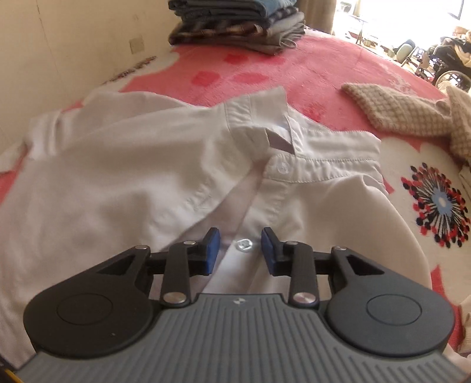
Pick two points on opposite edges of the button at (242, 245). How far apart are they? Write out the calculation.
Physical size ~ 1.2 cm
Edges: (234, 245), (253, 245)
Apparent size = 253 - 234 = 19 px
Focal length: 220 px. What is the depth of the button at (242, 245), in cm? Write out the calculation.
Depth = focal length * physical size / apparent size = 220 * 1.2 / 19 = 13.9 cm
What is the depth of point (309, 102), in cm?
29.1
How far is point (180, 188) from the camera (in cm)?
16.2
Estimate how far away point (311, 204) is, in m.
0.151
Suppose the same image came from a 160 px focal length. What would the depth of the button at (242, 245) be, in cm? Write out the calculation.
Depth = focal length * physical size / apparent size = 160 * 1.2 / 19 = 10.1 cm
